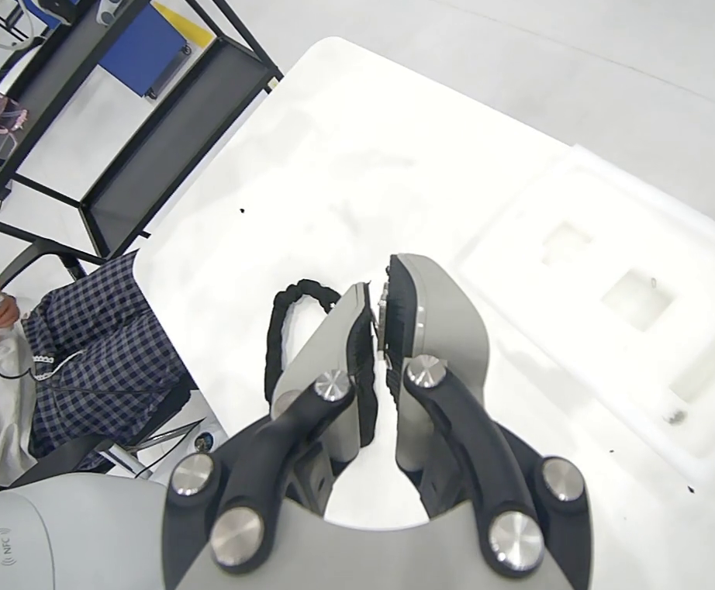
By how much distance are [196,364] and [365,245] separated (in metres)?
0.331

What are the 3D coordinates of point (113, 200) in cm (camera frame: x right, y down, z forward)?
(-81.8, -31.7, 127.8)

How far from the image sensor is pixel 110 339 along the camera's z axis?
2.652ft

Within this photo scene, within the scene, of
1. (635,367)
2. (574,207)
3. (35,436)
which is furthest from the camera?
(35,436)

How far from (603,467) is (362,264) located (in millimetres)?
372

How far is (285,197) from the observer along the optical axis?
0.624 meters

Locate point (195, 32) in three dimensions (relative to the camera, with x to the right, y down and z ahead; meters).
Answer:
(-0.923, -1.478, 2.056)

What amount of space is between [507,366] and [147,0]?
3.467 ft

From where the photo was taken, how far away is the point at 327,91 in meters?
0.643

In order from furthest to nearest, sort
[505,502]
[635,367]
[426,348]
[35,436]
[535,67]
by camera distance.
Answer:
[535,67], [35,436], [635,367], [426,348], [505,502]

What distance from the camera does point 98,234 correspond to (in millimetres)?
1245

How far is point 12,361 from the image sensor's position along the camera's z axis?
0.799m

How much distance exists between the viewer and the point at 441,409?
79 millimetres

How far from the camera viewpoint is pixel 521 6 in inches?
49.71

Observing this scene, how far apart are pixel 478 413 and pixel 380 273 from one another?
1.436 feet

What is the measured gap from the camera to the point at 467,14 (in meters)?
1.362

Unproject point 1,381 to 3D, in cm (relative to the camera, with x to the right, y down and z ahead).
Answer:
(-72.0, 17.5, 77.3)

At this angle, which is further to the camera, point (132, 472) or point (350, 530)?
point (132, 472)

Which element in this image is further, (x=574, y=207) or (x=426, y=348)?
(x=574, y=207)

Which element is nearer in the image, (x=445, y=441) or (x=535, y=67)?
(x=445, y=441)

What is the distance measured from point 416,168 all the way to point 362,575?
20.74 inches

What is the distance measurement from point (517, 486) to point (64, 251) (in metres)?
1.211

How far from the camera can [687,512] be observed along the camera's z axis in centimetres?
31.1
